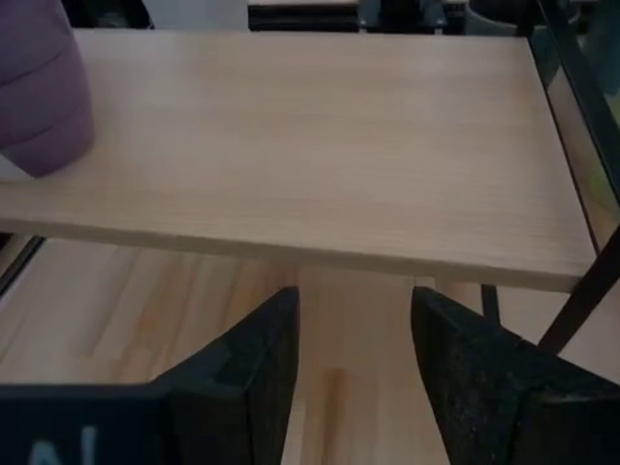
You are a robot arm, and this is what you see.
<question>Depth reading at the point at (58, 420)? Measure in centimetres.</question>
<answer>3.5 cm</answer>
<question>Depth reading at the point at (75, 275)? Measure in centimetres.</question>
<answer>35.2 cm</answer>
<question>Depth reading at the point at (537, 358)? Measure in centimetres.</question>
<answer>6.7 cm</answer>
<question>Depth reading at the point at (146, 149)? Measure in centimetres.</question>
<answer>21.7 cm</answer>
